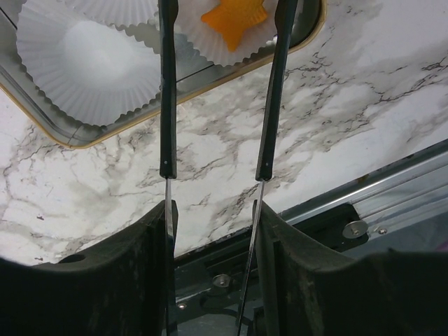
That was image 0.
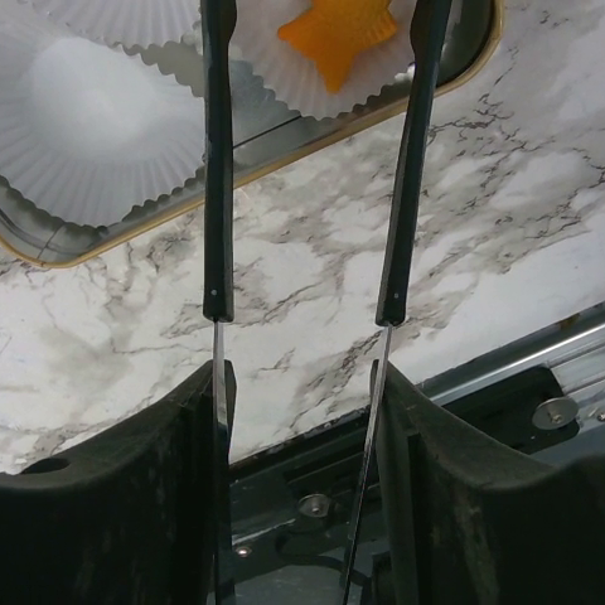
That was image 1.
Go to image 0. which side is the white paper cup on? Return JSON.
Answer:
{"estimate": "left"}
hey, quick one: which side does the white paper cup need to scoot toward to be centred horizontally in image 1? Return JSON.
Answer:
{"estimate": "right"}
